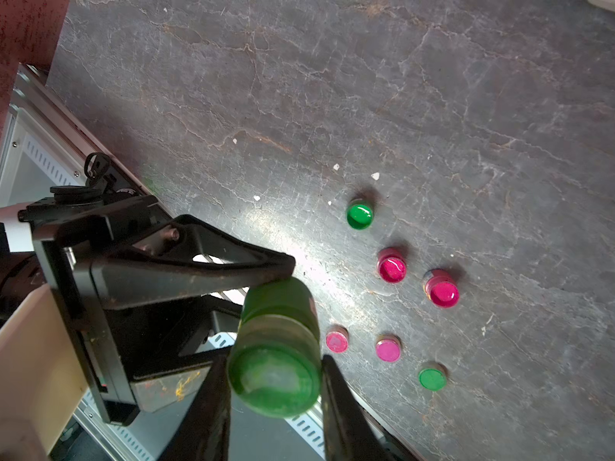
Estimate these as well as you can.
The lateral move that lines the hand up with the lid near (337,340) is 8.5 centimeters to the right.
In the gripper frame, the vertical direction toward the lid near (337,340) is down.
